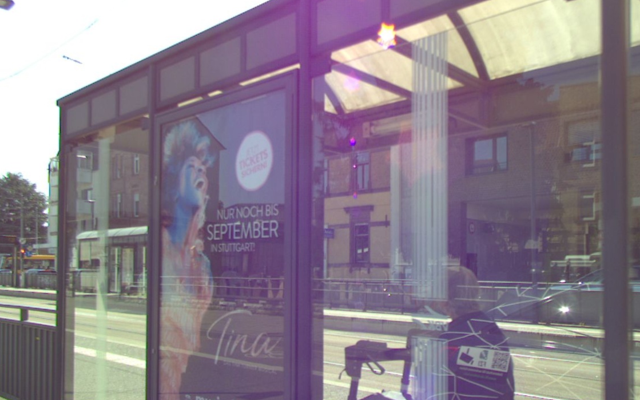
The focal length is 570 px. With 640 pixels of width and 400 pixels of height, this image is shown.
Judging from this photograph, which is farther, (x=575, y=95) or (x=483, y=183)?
(x=575, y=95)

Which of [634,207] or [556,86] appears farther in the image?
[556,86]

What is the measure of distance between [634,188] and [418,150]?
807mm

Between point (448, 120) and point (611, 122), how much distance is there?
597mm

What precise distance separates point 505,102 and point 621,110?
224 cm

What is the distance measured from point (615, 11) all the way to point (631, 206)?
0.59 meters

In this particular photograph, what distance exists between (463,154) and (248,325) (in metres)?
14.4

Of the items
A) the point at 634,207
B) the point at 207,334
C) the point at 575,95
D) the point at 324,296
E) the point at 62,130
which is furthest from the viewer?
the point at 324,296

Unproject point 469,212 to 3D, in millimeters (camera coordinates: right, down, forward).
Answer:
(575, 47, 2163)

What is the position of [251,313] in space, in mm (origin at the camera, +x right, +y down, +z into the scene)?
(-2028, 3322, 17047)

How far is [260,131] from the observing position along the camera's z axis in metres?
2.98

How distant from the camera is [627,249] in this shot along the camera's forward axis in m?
1.67

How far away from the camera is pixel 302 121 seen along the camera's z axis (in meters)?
2.71

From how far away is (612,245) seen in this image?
1664 millimetres

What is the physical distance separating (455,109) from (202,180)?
166 cm

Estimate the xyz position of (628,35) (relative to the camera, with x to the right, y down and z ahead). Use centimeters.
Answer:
(98, -50, 180)

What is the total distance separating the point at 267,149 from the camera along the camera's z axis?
9.58 feet

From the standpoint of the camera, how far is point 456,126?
7.09 feet

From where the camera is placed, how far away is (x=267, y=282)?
66.1ft

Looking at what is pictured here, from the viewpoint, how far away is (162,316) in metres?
19.6

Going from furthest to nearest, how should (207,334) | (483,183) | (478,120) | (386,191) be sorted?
1. (207,334)
2. (478,120)
3. (386,191)
4. (483,183)

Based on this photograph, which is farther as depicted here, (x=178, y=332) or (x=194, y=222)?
(x=178, y=332)

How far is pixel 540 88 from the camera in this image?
12.5 ft
